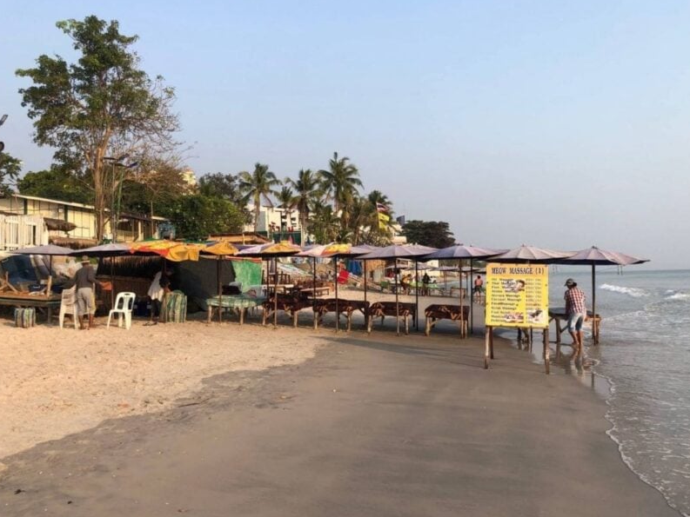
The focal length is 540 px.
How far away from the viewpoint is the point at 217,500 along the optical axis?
402 cm

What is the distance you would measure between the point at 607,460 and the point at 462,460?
1489 mm

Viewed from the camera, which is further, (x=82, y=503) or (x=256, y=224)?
(x=256, y=224)

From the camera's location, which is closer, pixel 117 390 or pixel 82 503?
pixel 82 503

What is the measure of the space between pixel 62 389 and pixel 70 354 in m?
2.89

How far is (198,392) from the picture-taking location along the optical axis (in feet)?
24.6

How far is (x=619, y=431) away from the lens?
20.5ft

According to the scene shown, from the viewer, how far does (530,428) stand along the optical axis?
19.8ft

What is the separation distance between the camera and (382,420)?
6.18 meters

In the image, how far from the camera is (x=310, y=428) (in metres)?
5.86

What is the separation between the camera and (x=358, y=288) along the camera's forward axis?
148 feet

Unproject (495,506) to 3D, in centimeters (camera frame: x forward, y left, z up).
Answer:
(404, -113, -187)

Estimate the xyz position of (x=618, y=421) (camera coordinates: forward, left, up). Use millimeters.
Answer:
(6673, -3406, -2039)

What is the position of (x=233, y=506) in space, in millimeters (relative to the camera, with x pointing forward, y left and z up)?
(3950, 817, -1819)

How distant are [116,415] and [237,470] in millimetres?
2356

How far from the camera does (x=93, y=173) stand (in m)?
28.0

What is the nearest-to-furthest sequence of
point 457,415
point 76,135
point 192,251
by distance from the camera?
point 457,415
point 192,251
point 76,135

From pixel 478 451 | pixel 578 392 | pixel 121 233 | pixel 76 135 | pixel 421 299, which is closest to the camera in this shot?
pixel 478 451

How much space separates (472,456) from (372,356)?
5.88 metres

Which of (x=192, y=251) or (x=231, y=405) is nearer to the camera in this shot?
(x=231, y=405)

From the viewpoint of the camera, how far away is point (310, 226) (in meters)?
59.3

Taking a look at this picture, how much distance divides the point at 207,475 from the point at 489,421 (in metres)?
3.34

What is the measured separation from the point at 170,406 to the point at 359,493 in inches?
133
